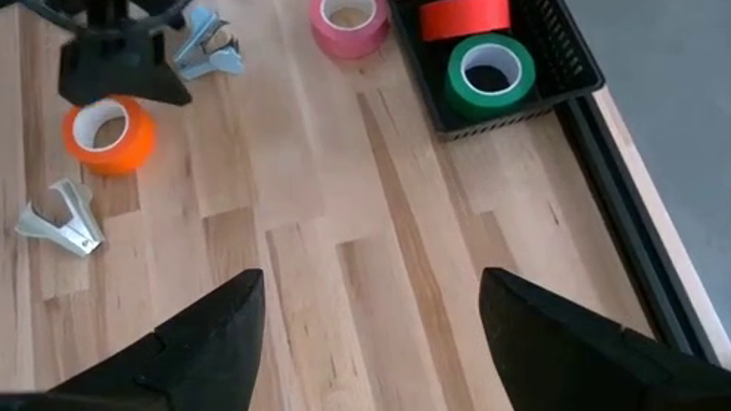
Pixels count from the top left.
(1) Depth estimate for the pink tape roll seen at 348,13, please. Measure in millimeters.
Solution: Around 394 mm.
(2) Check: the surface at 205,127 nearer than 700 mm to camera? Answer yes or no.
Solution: Yes.
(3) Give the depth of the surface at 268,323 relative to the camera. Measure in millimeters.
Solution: Around 321 mm.
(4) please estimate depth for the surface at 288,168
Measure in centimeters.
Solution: Around 35.5 cm.
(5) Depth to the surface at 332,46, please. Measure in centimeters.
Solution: Around 37.1 cm.
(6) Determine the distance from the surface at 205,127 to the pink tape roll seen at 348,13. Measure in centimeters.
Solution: Around 15.1 cm.
